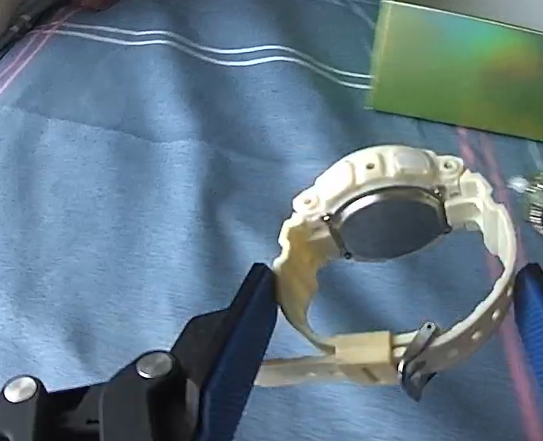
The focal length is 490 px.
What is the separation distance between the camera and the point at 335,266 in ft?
0.684

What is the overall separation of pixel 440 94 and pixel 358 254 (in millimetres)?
166

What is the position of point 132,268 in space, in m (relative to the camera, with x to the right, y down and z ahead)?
(-0.062, 0.022, 0.210)

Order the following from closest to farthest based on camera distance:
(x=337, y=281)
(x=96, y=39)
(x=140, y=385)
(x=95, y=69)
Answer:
(x=140, y=385), (x=337, y=281), (x=95, y=69), (x=96, y=39)

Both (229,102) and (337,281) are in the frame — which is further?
(229,102)

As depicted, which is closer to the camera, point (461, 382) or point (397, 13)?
point (461, 382)

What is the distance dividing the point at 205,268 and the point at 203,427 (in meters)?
0.135

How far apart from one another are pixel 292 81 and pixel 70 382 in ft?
0.710

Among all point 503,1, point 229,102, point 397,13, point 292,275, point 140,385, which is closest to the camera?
point 140,385

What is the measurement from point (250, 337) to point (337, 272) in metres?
0.110

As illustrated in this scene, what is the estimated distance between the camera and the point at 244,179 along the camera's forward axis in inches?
9.58

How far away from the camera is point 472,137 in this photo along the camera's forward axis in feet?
0.881

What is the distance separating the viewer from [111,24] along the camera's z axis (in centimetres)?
35.8

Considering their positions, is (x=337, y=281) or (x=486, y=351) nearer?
(x=486, y=351)

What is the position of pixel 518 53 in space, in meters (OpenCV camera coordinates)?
(0.131, -0.089, 0.226)

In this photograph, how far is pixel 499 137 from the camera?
268 mm

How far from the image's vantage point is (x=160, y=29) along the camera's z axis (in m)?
0.347

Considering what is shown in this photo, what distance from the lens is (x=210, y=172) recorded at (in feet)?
0.806

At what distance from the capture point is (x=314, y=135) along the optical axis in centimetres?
26.5

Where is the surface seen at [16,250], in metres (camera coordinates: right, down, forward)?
(-0.125, 0.018, 0.214)

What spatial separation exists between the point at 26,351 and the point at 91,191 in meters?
0.091

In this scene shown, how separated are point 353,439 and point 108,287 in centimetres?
11.7

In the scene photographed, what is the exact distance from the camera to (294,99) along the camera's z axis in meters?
0.286
